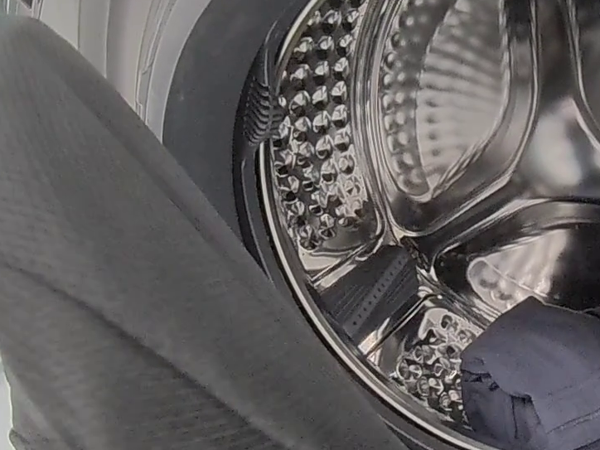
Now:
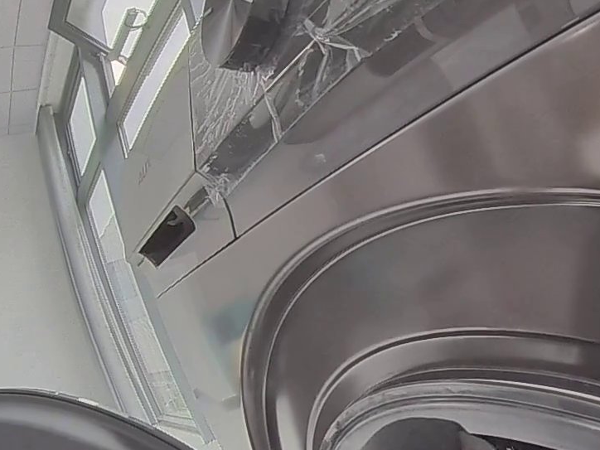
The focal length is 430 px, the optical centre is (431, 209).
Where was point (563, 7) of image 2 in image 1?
out of view
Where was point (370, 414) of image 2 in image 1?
[163, 21]
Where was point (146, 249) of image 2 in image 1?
out of view
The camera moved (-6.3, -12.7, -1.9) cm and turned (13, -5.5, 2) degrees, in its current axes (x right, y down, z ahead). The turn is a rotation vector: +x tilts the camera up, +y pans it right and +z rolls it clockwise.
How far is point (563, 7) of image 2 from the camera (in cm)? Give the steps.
Match in image 1: out of view, so can't triangulate
Depth ≈ 8.8 cm
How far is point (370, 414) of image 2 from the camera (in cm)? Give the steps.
Match in image 1: (163, 21)
Lens distortion: too large to triangulate
Depth ≈ 18.2 cm
